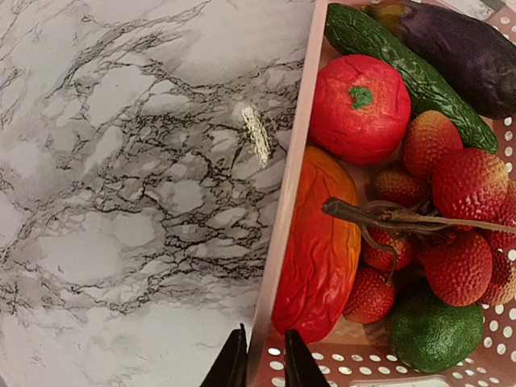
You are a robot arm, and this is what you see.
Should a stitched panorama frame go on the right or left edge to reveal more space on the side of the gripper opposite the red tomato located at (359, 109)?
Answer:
Left.
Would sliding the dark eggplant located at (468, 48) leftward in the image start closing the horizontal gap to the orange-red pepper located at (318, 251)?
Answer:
Yes.
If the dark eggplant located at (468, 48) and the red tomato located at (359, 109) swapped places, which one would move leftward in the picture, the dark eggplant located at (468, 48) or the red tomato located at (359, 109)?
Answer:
The dark eggplant.
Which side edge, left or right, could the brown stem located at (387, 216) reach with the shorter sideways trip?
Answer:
Right.
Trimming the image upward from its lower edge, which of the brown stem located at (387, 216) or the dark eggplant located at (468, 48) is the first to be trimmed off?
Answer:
The brown stem.
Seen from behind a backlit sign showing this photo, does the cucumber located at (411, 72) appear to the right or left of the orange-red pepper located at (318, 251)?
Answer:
Left.
